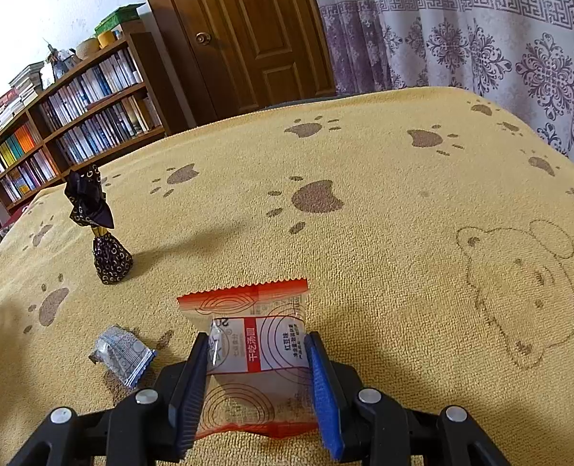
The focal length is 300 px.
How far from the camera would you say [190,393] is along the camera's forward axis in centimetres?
7.5

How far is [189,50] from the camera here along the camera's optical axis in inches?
50.15

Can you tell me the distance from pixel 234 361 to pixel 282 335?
0.068 feet

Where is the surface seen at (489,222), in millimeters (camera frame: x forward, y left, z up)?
(166, -137, 11)

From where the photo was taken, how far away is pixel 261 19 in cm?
119.4

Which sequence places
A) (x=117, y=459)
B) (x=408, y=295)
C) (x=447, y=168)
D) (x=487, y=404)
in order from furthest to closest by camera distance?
(x=447, y=168) → (x=408, y=295) → (x=487, y=404) → (x=117, y=459)

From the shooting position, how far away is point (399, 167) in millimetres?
232

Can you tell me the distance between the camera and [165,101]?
1.307 meters

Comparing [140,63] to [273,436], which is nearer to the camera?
[273,436]

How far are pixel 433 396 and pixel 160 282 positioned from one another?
7.07 inches

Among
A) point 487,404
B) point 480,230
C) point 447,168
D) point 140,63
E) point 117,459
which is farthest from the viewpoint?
point 140,63

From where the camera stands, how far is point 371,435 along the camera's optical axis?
0.194 ft

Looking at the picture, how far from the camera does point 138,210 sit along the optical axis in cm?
27.7

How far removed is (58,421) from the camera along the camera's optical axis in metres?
0.049

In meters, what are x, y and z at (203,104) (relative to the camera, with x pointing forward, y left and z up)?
(1.471, 0.438, 0.719)

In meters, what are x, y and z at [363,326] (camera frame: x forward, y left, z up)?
(0.135, -0.038, -0.044)

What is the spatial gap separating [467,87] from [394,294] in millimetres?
719

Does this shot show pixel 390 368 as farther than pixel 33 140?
No

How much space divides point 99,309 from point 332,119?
0.314 meters

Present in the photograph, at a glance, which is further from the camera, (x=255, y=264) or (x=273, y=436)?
(x=255, y=264)

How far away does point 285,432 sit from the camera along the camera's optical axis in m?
0.094

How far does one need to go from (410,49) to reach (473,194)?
76.2 centimetres

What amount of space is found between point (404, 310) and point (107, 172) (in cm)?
45.1
